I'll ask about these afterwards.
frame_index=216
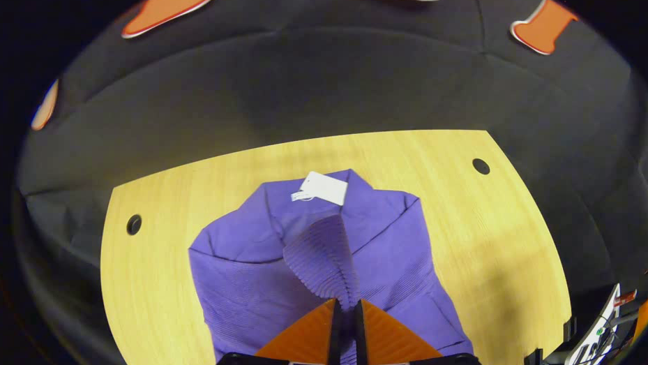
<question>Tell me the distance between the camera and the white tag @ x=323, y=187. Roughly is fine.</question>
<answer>39 cm.</answer>
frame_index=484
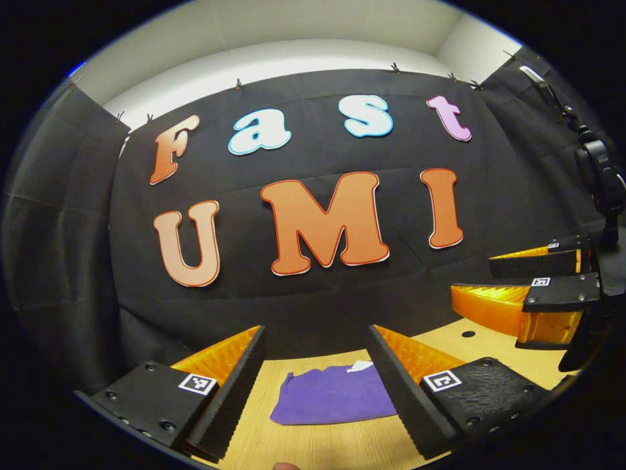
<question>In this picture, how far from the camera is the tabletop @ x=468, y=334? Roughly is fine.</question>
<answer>55 cm.</answer>
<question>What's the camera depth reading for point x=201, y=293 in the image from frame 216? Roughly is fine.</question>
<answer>26 cm.</answer>
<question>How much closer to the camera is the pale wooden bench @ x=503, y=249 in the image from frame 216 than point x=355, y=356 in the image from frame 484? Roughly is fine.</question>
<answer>36 cm.</answer>
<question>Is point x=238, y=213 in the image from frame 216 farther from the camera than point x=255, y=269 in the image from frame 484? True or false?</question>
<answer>False.</answer>
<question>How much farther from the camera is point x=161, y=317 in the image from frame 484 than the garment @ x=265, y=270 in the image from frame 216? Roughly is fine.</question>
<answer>42 cm.</answer>
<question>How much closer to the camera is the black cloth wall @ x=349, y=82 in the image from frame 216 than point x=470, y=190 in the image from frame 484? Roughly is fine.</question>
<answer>38 cm.</answer>
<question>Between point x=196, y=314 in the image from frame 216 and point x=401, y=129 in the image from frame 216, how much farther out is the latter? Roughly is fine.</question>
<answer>21 cm.</answer>
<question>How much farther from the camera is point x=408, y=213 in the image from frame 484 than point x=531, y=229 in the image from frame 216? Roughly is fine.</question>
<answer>37 cm.</answer>
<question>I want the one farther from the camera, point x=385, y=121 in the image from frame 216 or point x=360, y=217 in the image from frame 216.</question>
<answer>Point x=385, y=121 in the image from frame 216.</answer>
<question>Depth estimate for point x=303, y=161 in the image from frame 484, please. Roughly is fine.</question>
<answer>73 cm.</answer>
